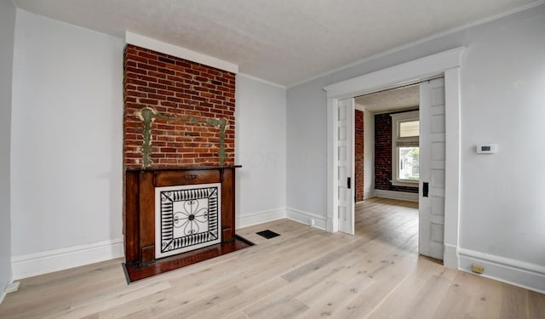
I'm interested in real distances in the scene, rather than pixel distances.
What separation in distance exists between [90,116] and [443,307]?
424 cm

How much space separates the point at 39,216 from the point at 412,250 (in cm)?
467

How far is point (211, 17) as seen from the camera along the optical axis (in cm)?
238

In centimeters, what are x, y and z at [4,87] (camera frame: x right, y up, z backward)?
(-259, 70, -211)

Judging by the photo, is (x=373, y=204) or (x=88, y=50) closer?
(x=88, y=50)

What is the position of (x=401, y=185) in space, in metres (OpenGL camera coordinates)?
(4.02, -0.82, -6.80)

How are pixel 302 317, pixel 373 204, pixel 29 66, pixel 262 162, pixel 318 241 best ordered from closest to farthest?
pixel 302 317, pixel 29 66, pixel 318 241, pixel 262 162, pixel 373 204

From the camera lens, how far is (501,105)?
7.59 ft

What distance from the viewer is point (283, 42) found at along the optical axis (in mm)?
2939

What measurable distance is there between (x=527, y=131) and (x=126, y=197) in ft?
14.4

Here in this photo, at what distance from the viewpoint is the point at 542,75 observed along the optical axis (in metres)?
2.12

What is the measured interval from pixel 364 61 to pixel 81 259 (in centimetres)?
469

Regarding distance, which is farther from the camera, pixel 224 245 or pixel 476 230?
pixel 224 245

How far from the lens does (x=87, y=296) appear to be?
6.72 ft

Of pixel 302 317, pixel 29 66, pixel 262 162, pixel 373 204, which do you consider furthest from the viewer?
pixel 373 204

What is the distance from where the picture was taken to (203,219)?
3188 millimetres

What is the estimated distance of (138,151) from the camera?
2.71 meters

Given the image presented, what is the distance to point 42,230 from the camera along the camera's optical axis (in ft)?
8.01

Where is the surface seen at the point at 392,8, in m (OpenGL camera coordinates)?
(1.22, 1.55, -2.23)

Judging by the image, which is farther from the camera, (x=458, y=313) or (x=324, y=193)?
(x=324, y=193)

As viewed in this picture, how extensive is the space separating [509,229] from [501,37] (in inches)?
79.8

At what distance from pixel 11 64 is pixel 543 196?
551 centimetres

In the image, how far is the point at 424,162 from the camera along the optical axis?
9.46 feet
